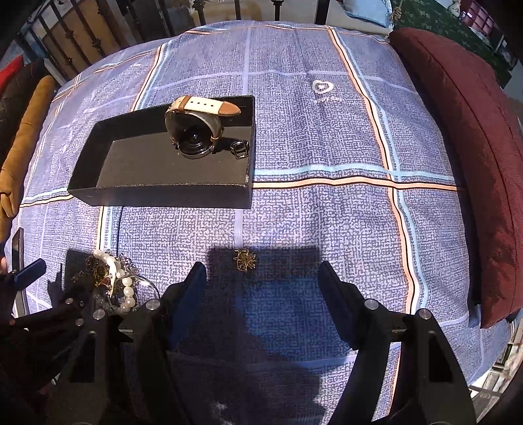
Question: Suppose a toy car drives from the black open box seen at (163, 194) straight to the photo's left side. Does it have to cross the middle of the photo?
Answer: no

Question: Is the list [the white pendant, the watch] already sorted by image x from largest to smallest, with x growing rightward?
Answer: no

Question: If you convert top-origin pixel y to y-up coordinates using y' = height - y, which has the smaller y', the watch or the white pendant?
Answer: the white pendant

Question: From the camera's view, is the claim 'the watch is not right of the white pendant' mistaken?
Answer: yes

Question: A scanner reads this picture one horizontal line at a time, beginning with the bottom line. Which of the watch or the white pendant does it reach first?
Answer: the white pendant

